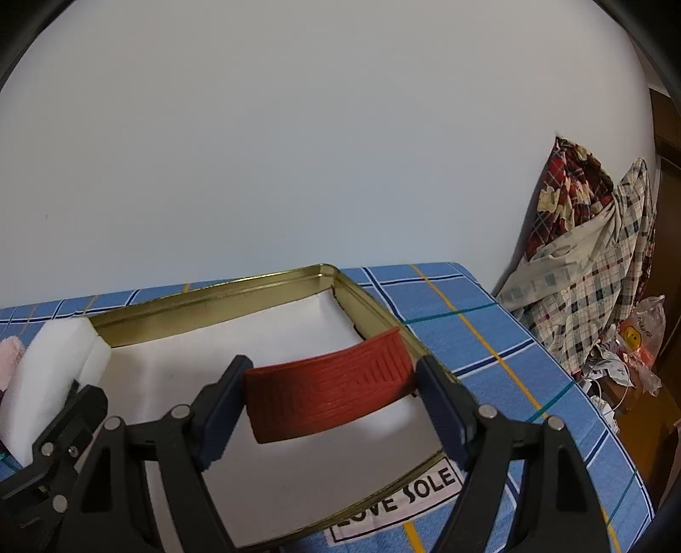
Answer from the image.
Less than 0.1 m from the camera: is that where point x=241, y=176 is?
no
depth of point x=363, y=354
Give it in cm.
Depth: 10 cm.
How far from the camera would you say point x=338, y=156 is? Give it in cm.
The camera is 27 cm from point x=338, y=156.
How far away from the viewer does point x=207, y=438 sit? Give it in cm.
6 cm, roughly.
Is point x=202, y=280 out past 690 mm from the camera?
no
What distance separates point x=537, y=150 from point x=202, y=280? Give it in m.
0.61 m
